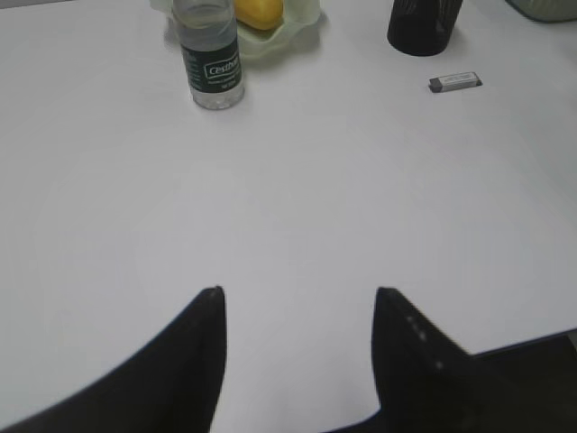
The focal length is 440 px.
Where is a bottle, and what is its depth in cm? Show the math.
Position in the image: (205, 23)
Edge pixels: (183, 56), (238, 49)
Span in pixels = √((238 - 183)² + (56 - 49)²) = 55 px
Real span ≈ 5.5 cm
Distance from the camera = focal length × real span / span in pixels = 440 × 5.5 / 55 = 44.0 cm
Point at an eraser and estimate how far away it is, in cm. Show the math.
Position in the image: (465, 80)
Edge pixels: (429, 86), (478, 78)
Span in pixels = √((478 - 429)² + (86 - 78)²) = 50 px
Real span ≈ 5.9 cm
Distance from the camera = focal length × real span / span in pixels = 440 × 5.9 / 50 = 51.9 cm
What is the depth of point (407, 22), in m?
0.526
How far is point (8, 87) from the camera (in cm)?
50.9
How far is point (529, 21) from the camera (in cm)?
60.0
